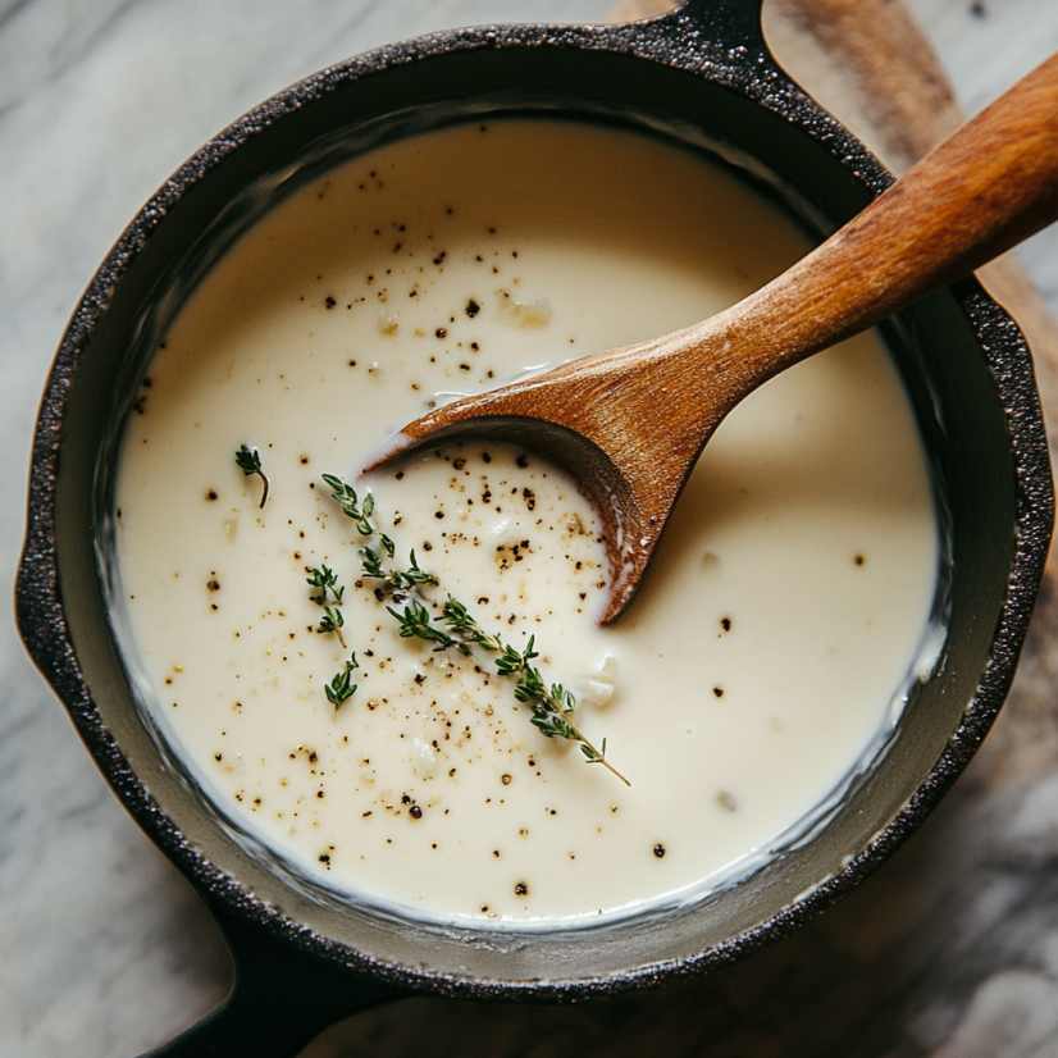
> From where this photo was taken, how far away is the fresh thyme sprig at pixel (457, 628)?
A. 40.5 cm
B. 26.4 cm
A. 40.5 cm
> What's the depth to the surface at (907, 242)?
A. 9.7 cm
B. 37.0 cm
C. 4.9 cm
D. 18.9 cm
B. 37.0 cm
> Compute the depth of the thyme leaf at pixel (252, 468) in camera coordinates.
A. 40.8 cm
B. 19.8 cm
A. 40.8 cm
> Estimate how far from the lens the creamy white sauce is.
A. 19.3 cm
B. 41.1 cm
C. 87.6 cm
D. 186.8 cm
B. 41.1 cm
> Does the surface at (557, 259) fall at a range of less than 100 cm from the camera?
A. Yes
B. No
A. Yes
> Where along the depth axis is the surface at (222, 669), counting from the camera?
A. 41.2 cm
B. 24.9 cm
A. 41.2 cm
